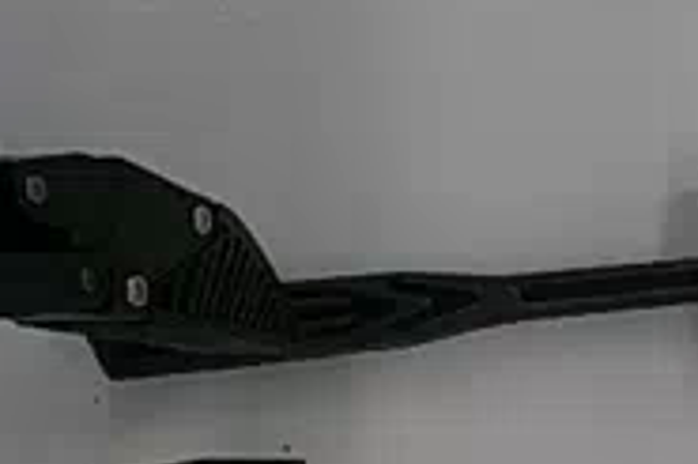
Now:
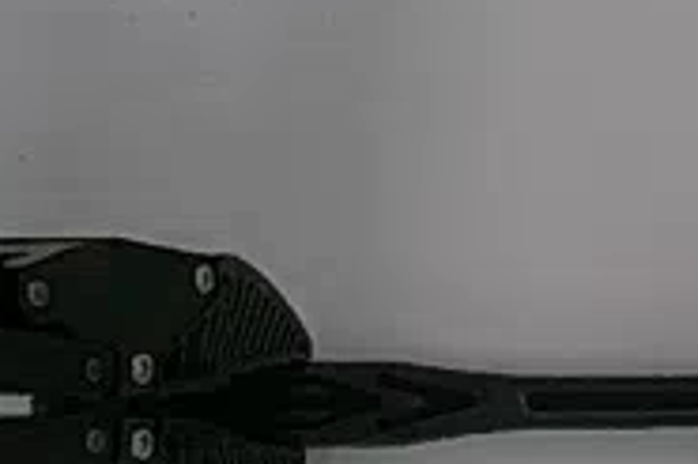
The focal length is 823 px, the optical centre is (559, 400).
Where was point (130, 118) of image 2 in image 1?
[171, 100]
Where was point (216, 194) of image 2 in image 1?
[248, 170]
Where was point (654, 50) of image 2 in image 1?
[633, 57]
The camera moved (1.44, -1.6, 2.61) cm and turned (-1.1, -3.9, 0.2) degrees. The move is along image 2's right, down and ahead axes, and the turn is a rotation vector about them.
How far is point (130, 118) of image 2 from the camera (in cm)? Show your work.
In image 1: (171, 100)
Lens distortion: small
Without the rotation = (171, 100) rotated by (1.1, 3.9, -0.2) degrees = (234, 92)
Parallax in x = 234 - 130 = 104 px
Pixels from centre = 234 - 559 = -325 px
Depth = (focal length · move right - pixels from centre · move ahead) / parallax = (823 · 1.44 - (-325) · 2.61) / 104 = (1185.12 - (-848.25)) / 104 = 2033.37 / 104 = 19.6 cm
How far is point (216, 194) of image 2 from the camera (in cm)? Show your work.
In image 1: (248, 170)
Lens distortion: small
Without the rotation = (248, 170) rotated by (1.1, 3.9, -0.2) degrees = (308, 159)
Parallax in x = 308 - 216 = 92 px
Pixels from centre = 308 - 559 = -251 px
Depth = (focal length · move right - pixels from centre · move ahead) / parallax = (823 · 1.44 - (-251) · 2.61) / 92 = (1185.12 - (-655.11)) / 92 = 1840.23 / 92 = 20.0 cm
